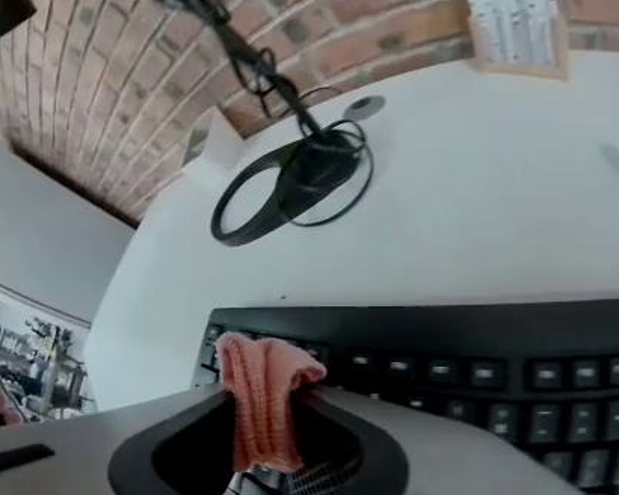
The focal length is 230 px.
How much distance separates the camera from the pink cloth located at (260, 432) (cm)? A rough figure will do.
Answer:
8 centimetres
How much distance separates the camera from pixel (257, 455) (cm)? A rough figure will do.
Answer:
7 centimetres
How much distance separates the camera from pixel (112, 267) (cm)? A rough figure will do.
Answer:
76 centimetres
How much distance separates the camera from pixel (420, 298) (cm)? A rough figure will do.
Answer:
14 centimetres
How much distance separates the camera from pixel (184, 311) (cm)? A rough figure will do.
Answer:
25 centimetres
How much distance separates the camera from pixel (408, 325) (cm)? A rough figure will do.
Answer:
11 centimetres
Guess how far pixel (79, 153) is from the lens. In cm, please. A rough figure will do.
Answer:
52 centimetres
